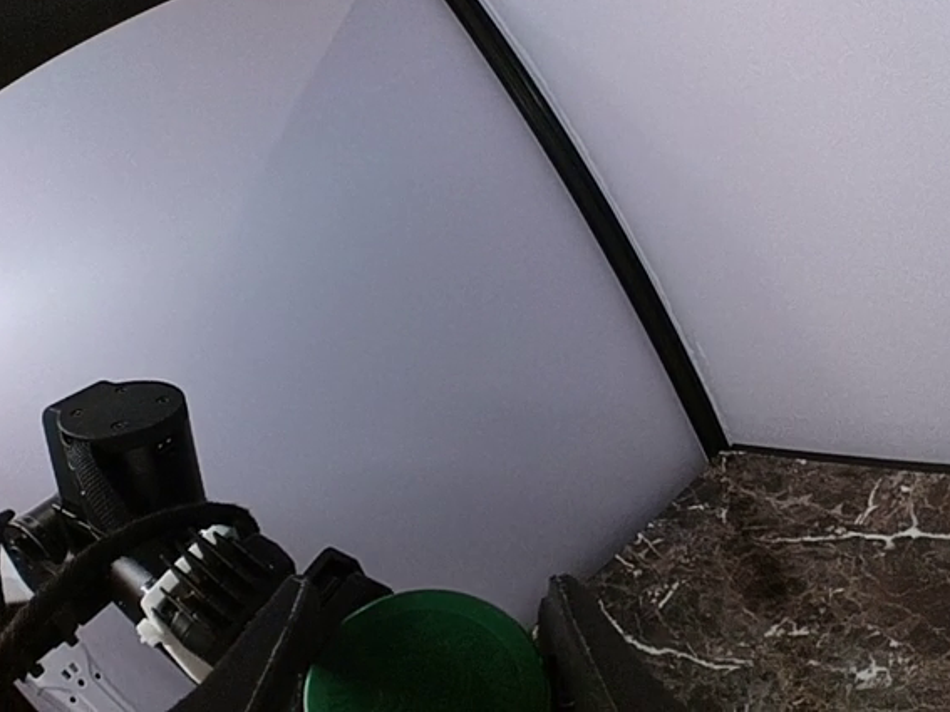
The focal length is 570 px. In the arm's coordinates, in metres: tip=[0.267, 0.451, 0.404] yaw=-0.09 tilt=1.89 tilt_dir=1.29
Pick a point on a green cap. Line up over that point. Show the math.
Green cap: at (429, 675)
Going straight down, the gripper lands: below the image
Offset right in the image ≈ -0.003 m
Offset up in the image ≈ -0.014 m (measured in the arm's xy plane; from this camera angle, the point appears above the landing spot)
Image right, in the arm's axes = (cos(yaw), sin(yaw)) = (cos(-0.09), sin(-0.09)) = (0.996, -0.090)
Image up, in the arm's axes = (-sin(yaw), cos(yaw)) = (0.090, 0.996)
Move = offset right × image right + offset up × image up = -0.003 × (0.996, -0.090) + (-0.014) × (0.090, 0.996) = (-0.004, -0.014) m
Target = tip + move = (0.267, 0.451) + (-0.004, -0.014) = (0.263, 0.437) m
Length of the move = √((-0.004)² + (-0.014)²) = 0.015 m
Lined up before the move (within 0.02 m)? 0.015 < 0.02, so yes
